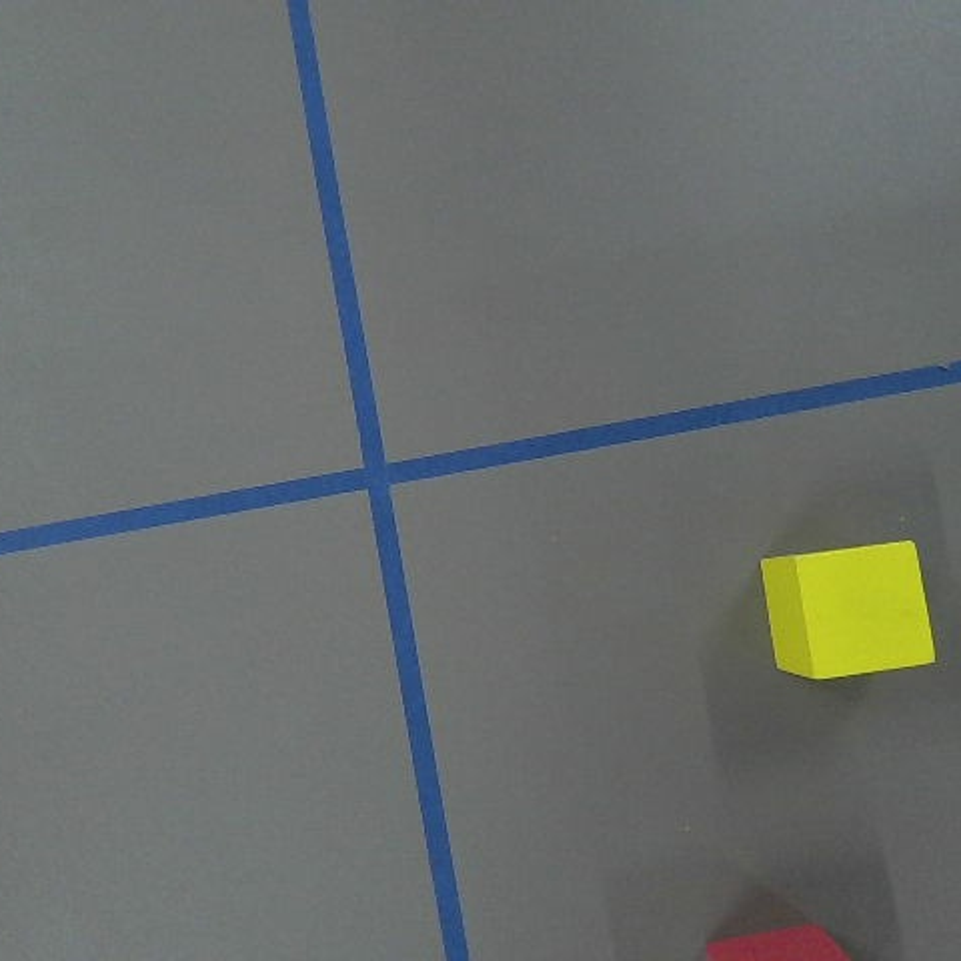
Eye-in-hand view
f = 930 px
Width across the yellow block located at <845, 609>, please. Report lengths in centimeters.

6.2 cm

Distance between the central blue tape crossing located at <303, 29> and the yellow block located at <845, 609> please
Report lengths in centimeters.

That's roughly 36.2 cm.

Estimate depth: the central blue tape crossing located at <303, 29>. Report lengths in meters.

0.446 m or so.

